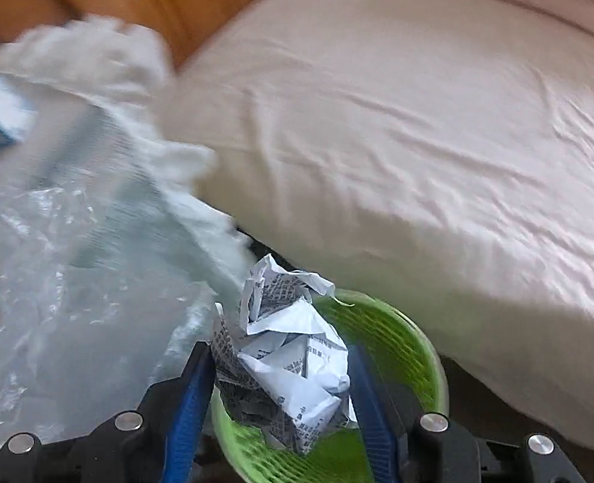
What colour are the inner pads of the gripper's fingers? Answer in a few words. blue
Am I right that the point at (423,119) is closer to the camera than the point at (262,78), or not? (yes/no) Yes.
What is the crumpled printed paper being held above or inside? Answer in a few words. a green basket
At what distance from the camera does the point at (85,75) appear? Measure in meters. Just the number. 0.280
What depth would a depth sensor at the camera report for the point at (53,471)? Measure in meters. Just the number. 0.055
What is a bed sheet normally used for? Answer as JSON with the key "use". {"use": "covering a mattress"}
